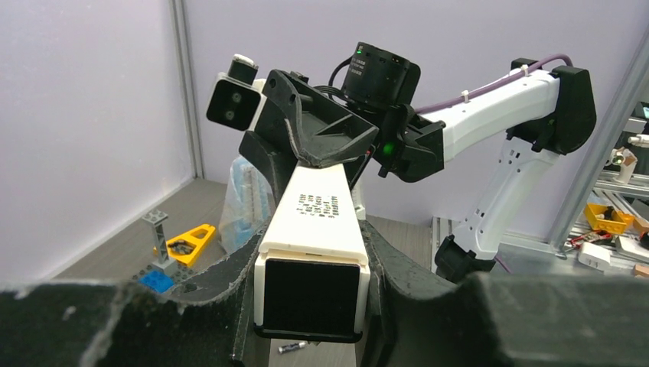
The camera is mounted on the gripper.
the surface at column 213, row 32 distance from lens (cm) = 85.4
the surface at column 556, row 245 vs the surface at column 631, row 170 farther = surface at column 631, row 170
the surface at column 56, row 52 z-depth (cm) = 60.0
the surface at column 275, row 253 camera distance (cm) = 8.6
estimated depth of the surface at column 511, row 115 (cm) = 40.9
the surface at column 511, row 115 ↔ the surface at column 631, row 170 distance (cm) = 106.8
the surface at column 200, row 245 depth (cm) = 72.0
